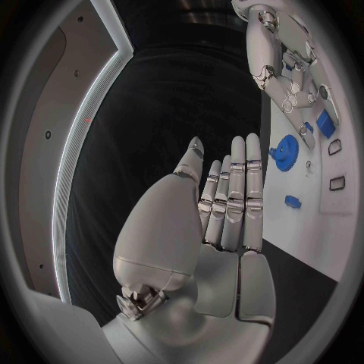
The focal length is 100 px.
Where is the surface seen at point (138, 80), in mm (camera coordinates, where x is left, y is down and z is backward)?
(441, -800, -768)

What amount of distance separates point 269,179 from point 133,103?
3.232 ft

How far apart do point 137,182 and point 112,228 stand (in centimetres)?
32.3

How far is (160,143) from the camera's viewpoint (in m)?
0.63

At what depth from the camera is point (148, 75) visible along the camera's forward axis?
75.5 cm

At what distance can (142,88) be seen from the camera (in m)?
0.74

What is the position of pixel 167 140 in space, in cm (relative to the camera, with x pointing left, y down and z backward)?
(10.3, -21.3, -62.9)

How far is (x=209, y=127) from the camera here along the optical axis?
23.64 inches

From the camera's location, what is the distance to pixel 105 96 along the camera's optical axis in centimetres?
84.2

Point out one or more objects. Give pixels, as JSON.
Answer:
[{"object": "blue gear", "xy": [287, 151]}]

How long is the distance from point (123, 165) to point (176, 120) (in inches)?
17.15

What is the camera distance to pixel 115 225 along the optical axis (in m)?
0.59

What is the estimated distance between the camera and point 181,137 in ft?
2.03

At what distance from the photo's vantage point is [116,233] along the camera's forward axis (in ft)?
1.92

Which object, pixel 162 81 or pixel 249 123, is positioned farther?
pixel 162 81

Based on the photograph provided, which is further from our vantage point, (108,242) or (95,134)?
(95,134)

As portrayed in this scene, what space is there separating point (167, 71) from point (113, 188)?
91.2 centimetres
